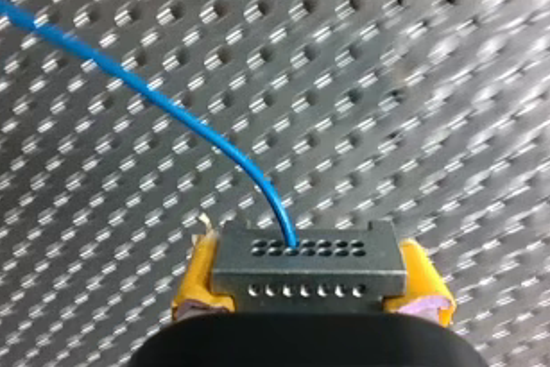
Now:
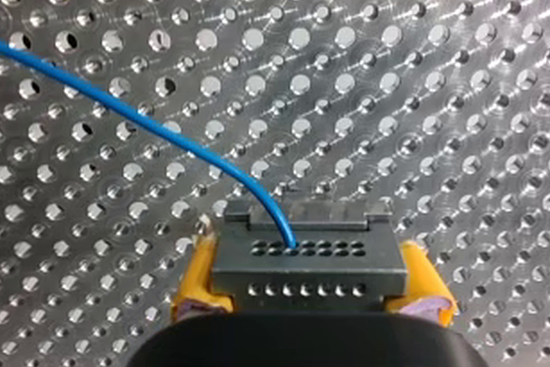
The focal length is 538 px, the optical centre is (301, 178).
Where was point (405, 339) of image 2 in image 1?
on the gripper
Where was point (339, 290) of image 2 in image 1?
moved
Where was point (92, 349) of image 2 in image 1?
out of view
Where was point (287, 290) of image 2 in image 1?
moved
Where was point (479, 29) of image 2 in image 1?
out of view
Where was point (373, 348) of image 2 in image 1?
on the gripper
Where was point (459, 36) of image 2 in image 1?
out of view
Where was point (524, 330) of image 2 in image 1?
out of view
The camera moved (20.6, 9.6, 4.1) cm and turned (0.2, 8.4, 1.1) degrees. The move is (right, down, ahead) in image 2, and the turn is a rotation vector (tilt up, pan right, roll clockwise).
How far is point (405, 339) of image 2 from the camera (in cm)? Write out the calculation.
Match in image 1: it moves with the camera, so can't triangulate
Depth by eye ≈ 8.4 cm
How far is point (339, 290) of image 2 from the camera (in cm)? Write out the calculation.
Match in image 1: it moved, so can't triangulate
Depth by eye ≈ 11.5 cm
